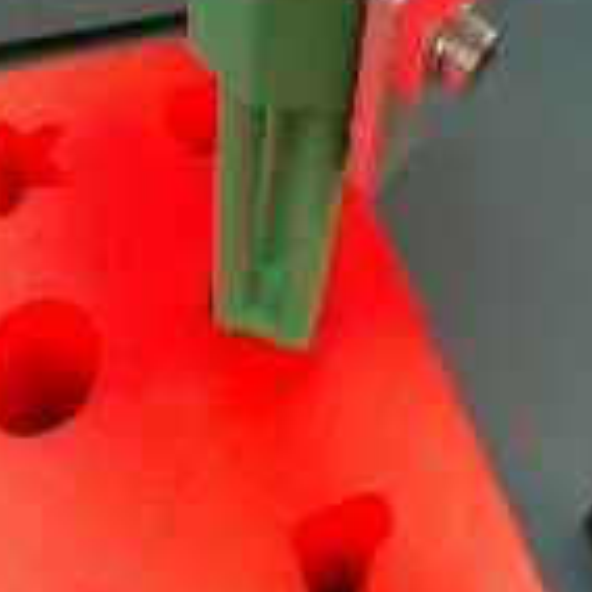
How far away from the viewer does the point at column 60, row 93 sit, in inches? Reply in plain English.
The point at column 60, row 93 lies at roughly 9.1 in from the camera.
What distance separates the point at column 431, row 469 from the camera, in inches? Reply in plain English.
The estimated depth of the point at column 431, row 469 from the camera is 6.9 in.
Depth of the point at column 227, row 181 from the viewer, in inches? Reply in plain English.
The estimated depth of the point at column 227, row 181 from the camera is 5.9 in.
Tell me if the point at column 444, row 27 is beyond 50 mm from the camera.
yes
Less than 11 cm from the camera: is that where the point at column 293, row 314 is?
no
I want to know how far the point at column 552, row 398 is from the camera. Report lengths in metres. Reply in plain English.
The point at column 552, row 398 has a depth from the camera of 0.252 m.
